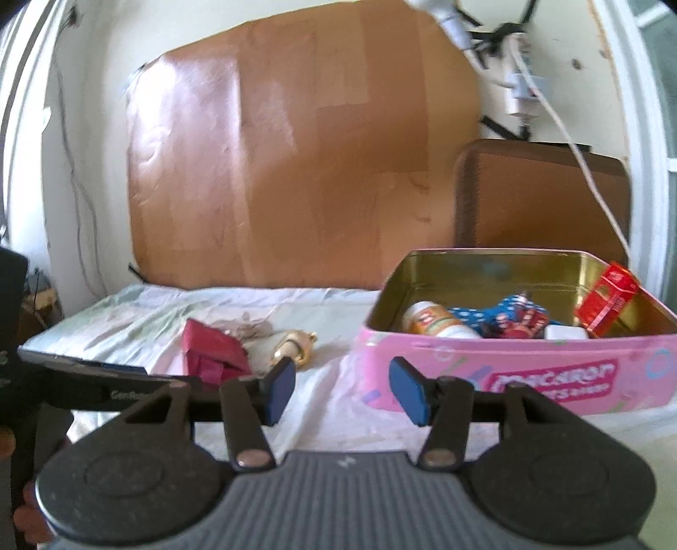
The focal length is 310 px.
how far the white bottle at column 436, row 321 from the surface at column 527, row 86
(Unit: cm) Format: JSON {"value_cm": 39.4}
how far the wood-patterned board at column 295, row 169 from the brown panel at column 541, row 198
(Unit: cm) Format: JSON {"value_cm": 41.8}
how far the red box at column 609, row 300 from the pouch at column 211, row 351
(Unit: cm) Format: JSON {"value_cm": 43.4}
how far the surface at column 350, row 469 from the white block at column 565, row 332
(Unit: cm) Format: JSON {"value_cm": 30.1}
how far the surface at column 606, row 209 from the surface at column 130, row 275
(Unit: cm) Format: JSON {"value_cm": 99.7}
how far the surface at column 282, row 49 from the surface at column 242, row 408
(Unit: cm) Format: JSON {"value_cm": 59.9}
